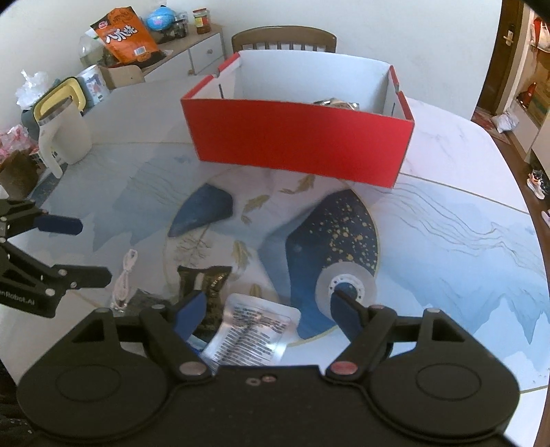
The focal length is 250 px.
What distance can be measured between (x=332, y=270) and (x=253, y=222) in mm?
108

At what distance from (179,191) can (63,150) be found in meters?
0.326

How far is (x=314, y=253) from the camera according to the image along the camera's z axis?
0.270 m

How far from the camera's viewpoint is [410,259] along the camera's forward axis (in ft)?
0.836

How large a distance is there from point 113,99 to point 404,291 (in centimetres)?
86.7

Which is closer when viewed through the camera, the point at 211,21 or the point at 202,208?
the point at 202,208

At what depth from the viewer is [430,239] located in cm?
26.6

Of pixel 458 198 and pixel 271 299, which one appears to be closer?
pixel 271 299

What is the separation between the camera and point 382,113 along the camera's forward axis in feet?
1.341

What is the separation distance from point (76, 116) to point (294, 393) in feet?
1.915

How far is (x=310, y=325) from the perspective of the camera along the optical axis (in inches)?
8.95

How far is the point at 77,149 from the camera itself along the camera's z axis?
0.405m

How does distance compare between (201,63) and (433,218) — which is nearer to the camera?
(433,218)

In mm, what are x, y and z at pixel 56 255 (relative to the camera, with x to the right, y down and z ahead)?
(-328, 31, 295)

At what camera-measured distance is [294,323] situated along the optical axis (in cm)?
22.1

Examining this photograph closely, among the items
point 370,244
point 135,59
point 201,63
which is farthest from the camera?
point 201,63

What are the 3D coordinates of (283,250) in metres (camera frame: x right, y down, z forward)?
(0.016, 0.016, 0.275)

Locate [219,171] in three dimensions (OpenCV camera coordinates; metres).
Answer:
(-0.070, -0.090, 0.352)

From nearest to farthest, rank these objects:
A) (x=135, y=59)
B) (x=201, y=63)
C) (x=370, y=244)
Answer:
(x=370, y=244), (x=135, y=59), (x=201, y=63)

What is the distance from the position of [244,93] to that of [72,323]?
19.34 inches

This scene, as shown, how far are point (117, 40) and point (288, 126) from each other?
77.0 cm

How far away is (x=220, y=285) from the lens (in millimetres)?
230

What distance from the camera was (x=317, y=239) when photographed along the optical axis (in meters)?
0.279
